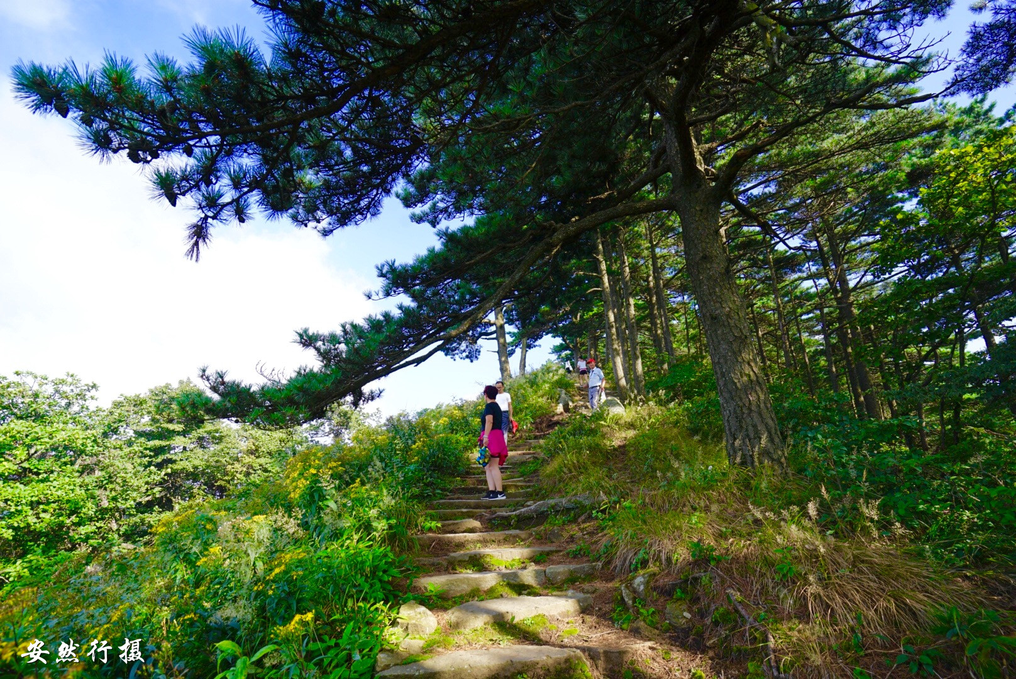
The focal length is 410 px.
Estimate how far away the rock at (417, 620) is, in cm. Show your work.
Endpoints: (396, 621), (437, 621)
Actual size ≈ 33.9 cm
Size in the image = 437 - 396 = 41 px
Distance from the camera = focal length × actual size / size in the image = 410 × 33.9 / 41 = 339.0 cm
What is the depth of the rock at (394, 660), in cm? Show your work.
Endpoints: (374, 665), (410, 653)
Actual size ≈ 27.2 cm
Size in the image = √((410 - 374)² + (665 - 653)²) = 38 px
Distance from the camera = focal length × actual size / size in the image = 410 × 27.2 / 38 = 293.5 cm
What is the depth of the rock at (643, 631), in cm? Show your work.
Endpoints: (631, 623), (660, 640)
Actual size ≈ 26.8 cm
Size in the image = √((660 - 631)² + (640 - 623)²) = 34 px
Distance from the camera = focal length × actual size / size in the image = 410 × 26.8 / 34 = 323.2 cm
